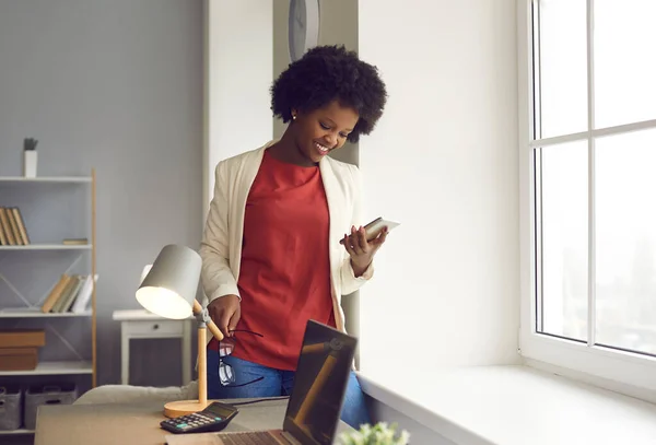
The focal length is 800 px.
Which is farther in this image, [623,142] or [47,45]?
[47,45]

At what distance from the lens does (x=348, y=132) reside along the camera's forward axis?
1.98m

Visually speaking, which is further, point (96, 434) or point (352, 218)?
point (352, 218)

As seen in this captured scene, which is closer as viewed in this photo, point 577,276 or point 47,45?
point 577,276

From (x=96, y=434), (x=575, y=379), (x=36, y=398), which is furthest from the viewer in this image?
(x=36, y=398)

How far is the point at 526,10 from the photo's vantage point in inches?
88.5

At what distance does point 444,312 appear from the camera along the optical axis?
7.38 feet

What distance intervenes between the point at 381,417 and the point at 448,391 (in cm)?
24

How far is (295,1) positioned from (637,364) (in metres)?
1.70

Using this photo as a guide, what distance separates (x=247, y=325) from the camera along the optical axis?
1.98 metres

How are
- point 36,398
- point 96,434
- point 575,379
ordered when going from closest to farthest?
1. point 96,434
2. point 575,379
3. point 36,398

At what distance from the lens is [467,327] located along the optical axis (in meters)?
2.27

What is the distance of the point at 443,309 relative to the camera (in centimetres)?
225

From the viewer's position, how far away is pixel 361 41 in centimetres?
217

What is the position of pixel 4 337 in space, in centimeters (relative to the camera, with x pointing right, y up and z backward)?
(-177, -63, -439)

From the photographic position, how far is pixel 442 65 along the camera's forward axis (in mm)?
2248

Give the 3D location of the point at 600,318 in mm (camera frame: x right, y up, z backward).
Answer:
(643, -227, -1891)

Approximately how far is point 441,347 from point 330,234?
20.0 inches

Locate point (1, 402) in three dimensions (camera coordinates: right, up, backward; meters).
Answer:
(-1.76, -0.97, -4.32)

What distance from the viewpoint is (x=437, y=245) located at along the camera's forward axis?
7.36ft

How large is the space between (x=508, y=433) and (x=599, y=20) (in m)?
1.02

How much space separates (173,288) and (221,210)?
552mm

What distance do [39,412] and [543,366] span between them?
1268mm
